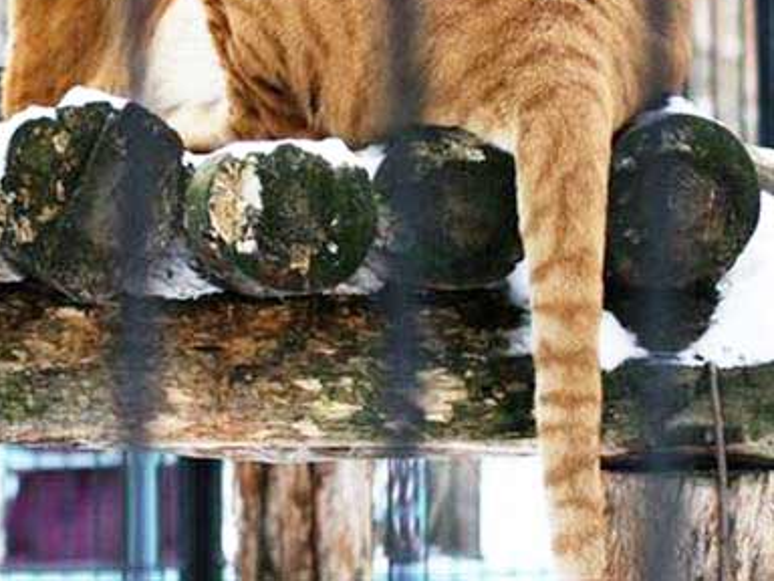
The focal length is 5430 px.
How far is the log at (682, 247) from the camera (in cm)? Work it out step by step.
Edges: (684, 111), (669, 355)
True size ≈ 25.0 cm
Size in the image = √((684 - 669)² + (355 - 111)²) = 244 px
Distance = focal length × true size / size in the image = 5430 × 25.0 / 244 = 556.4 cm
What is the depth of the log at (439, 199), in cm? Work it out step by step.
Edges: (448, 129), (448, 290)
True size ≈ 16.1 cm
Size in the image = 290 - 129 = 161 px
Distance = focal length × true size / size in the image = 5430 × 16.1 / 161 = 543.0 cm
